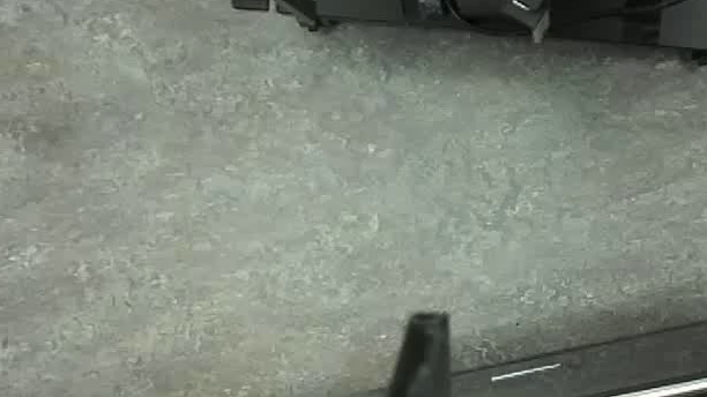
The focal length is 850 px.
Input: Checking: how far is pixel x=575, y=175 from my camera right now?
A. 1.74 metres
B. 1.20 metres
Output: B
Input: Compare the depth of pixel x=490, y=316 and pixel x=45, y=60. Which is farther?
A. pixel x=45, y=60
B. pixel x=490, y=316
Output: A
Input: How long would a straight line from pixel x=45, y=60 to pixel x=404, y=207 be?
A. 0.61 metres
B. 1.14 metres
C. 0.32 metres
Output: A
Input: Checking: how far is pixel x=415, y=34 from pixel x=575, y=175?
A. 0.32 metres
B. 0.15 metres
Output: A
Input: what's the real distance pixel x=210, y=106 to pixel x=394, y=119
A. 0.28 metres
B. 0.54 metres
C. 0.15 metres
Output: A
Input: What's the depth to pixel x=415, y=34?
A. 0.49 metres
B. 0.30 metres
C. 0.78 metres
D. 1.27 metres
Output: D
